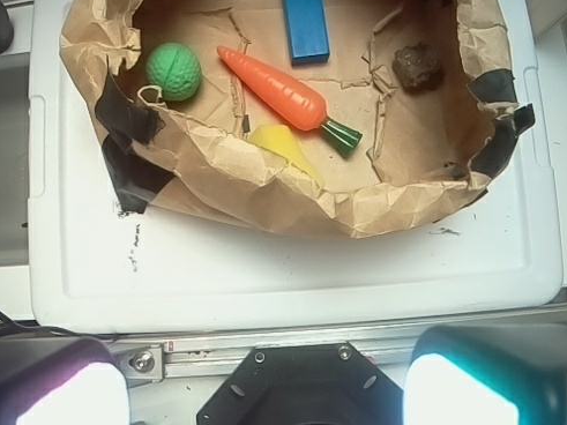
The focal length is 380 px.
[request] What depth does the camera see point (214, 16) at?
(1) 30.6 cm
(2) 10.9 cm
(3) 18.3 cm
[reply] (1) 30.6 cm
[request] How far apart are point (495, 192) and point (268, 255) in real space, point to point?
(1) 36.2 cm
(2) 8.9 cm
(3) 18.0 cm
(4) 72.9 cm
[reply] (3) 18.0 cm
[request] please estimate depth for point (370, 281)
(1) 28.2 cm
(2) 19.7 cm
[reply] (1) 28.2 cm
